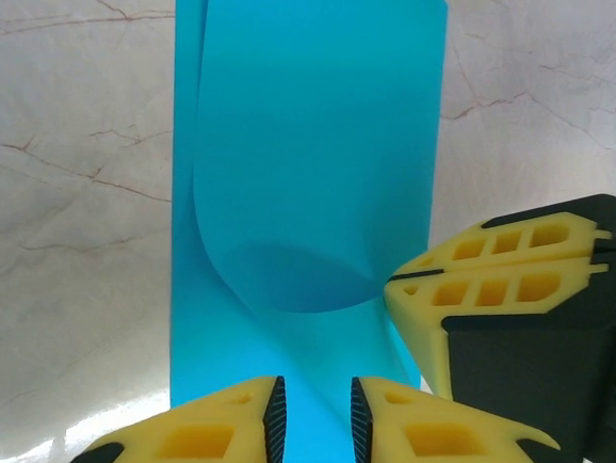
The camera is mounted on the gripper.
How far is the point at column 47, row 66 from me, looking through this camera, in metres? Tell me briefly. The point at column 47, row 66 appears at a camera distance of 0.095 metres.
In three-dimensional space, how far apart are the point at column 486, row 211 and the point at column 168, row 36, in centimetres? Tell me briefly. The point at column 486, row 211 and the point at column 168, row 36 are 14.3 centimetres apart.
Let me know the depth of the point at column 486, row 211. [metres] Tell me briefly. The point at column 486, row 211 is at a depth of 0.183 metres.
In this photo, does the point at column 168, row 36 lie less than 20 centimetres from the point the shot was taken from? Yes.
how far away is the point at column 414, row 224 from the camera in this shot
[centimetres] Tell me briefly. Measured from the camera, the point at column 414, row 224 is 15.9 centimetres away.
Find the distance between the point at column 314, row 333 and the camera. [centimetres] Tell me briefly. The camera is separated from the point at column 314, row 333 by 13.9 centimetres.
